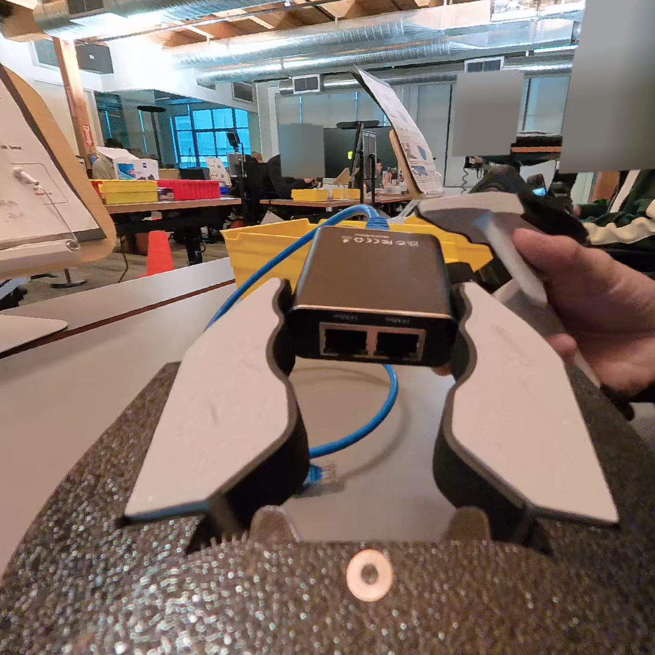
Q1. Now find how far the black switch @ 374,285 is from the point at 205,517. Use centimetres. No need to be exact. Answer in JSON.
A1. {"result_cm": 8}

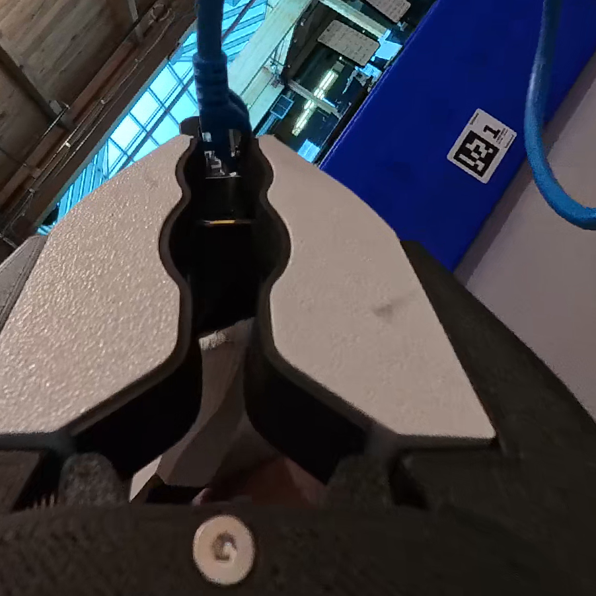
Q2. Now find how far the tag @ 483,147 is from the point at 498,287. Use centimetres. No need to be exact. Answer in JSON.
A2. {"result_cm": 11}

